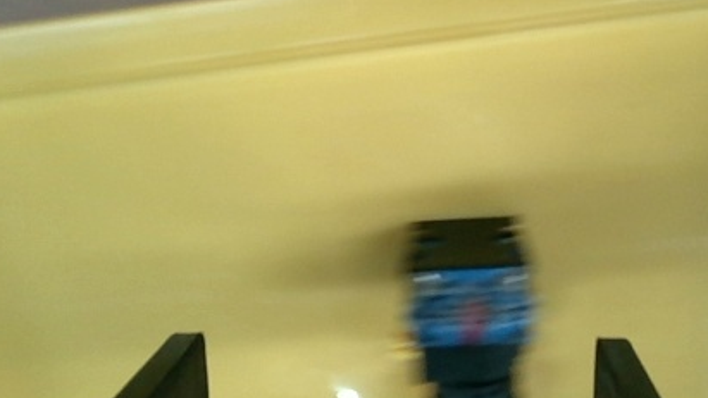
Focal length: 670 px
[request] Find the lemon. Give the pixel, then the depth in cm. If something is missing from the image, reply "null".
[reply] null
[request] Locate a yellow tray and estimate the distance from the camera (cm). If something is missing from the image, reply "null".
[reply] (155, 181), 19.8 centimetres
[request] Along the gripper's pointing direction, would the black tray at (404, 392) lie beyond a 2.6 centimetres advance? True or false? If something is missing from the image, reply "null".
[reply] null
